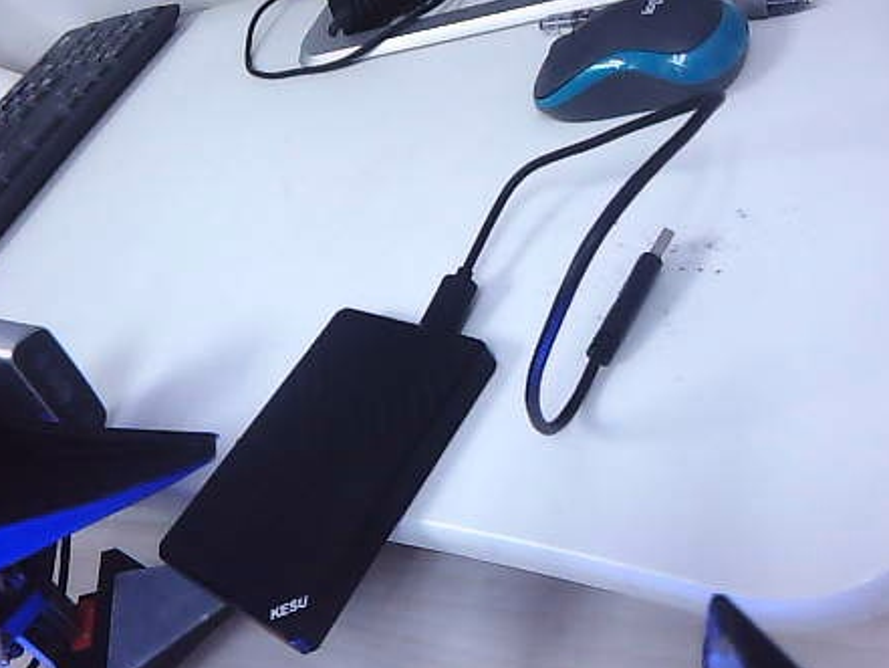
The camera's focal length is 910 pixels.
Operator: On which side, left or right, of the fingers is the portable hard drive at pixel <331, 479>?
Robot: Left for the portable hard drive at pixel <331, 479>.
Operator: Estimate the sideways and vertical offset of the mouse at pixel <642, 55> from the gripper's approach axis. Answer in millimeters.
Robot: Move 86 millimeters right and 48 millimeters down.
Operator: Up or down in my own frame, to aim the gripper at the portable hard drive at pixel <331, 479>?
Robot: Move the gripper down.
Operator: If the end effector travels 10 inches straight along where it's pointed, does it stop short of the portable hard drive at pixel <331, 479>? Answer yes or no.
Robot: no
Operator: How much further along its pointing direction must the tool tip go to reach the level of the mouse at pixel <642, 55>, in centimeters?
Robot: 30.9 centimeters.
